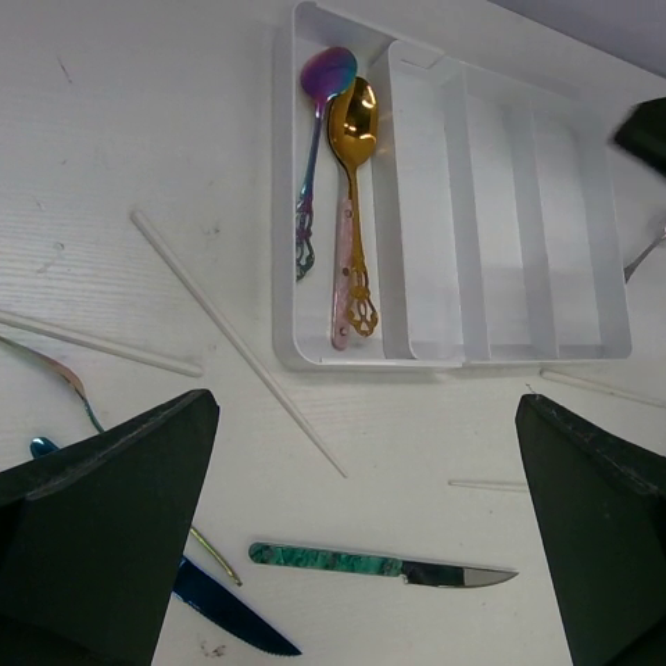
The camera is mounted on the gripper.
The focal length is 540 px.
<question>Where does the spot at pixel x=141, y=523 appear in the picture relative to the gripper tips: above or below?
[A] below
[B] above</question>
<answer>A</answer>
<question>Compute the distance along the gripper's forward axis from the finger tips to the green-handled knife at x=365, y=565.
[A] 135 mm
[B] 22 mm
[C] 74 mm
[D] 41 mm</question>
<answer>D</answer>
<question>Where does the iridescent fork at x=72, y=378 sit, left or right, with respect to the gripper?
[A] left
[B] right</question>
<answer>A</answer>
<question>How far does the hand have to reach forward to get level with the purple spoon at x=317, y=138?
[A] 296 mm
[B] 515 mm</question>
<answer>A</answer>
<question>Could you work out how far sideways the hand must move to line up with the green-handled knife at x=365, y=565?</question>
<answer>left 10 mm</answer>
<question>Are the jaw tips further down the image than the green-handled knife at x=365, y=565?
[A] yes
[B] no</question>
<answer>B</answer>
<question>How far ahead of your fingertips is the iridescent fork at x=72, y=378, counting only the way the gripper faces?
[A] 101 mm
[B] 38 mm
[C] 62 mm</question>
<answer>A</answer>
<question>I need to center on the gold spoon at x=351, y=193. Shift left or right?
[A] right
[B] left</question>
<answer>B</answer>
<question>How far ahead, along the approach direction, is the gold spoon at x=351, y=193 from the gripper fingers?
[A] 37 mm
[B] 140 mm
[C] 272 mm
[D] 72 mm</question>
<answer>C</answer>
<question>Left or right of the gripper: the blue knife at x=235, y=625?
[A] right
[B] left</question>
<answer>B</answer>
